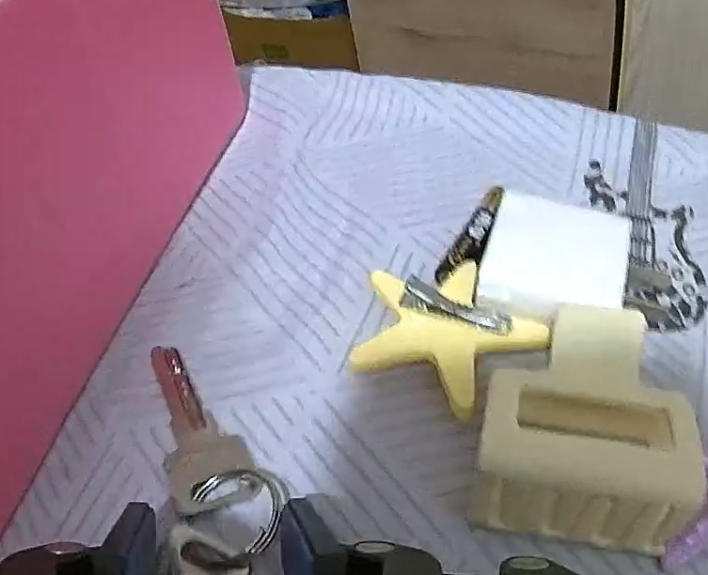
1. depth of the point at (32, 367)
Tell me briefly.
17.6 centimetres.
2. camera to the point at (30, 202) distance pls
Tell me briefly.
The point at (30, 202) sits about 16.8 centimetres away.
3. Which object lies further away from the lens, the point at (287, 34) or the point at (588, 499)? Tell me briefly.
The point at (287, 34) lies farther out.
4. Taking the point at (664, 467) as the closer one, how much farther is the point at (126, 77)? Tell me briefly.
About 6.3 centimetres.
5. Give the 3D distance separating the point at (588, 499) and the point at (664, 467). Tell me briefly.
Looks like 1.9 centimetres.
6. Distance from the point at (287, 34) to the point at (104, 221)? Tell me briefly.
Straight line: 128.0 centimetres.
